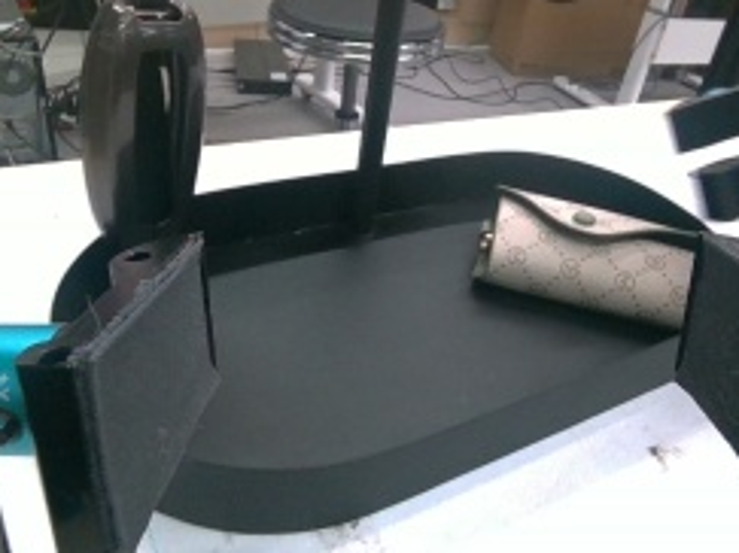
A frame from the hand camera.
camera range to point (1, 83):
136 centimetres
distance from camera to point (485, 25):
282 centimetres
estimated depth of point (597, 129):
50 centimetres
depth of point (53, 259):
30 centimetres
